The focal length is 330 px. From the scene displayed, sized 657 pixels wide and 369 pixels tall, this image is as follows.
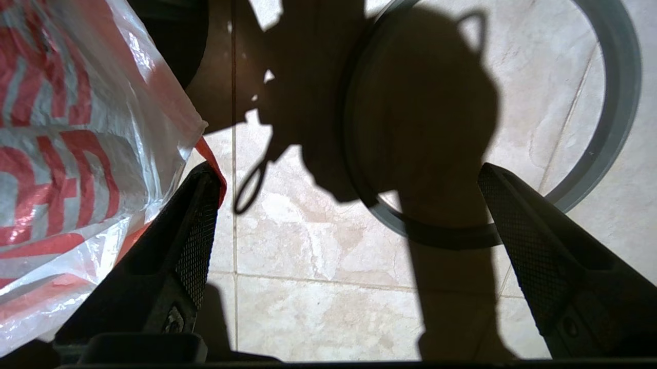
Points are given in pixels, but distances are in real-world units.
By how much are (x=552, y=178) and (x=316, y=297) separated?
0.923ft

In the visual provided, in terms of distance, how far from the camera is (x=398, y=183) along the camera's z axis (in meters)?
0.33

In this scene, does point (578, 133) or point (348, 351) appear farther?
point (348, 351)

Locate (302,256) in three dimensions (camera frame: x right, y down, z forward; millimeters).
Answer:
(-30, 77, 362)

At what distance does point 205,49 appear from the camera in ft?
0.90

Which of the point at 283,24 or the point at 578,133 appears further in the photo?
the point at 578,133

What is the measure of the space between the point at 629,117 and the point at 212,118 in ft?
1.20

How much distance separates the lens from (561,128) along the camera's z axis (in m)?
0.30

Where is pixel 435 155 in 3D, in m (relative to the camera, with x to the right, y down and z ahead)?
(0.101, -0.030, 0.314)

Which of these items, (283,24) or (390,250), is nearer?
(283,24)

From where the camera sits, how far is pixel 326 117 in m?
0.30

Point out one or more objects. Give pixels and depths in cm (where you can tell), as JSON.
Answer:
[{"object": "full trash bag", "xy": [76, 154]}, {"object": "tiled floor", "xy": [319, 307], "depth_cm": 39.1}, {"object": "grey hoop", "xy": [611, 127]}]

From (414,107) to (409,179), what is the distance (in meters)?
0.07

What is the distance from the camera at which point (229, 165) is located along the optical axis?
0.32m

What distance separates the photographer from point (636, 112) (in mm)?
299

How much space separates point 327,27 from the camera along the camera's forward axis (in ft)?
0.88

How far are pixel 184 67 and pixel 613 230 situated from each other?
459mm

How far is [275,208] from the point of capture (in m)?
0.34
